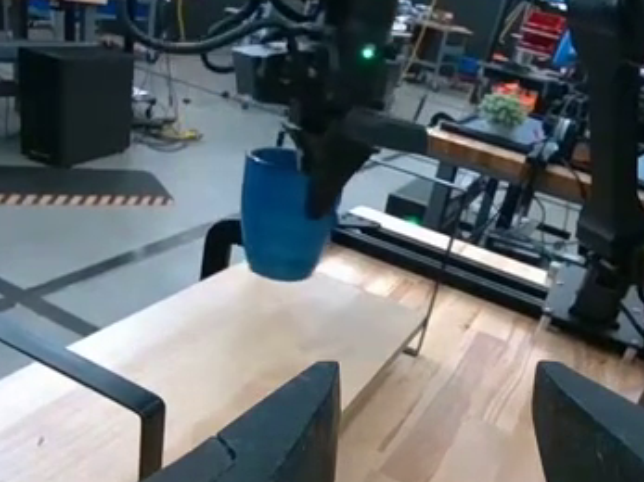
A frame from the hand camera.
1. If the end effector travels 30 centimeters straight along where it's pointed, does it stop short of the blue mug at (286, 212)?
yes
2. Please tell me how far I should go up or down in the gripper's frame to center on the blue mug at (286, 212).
5.8 centimeters down
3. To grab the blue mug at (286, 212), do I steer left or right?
left
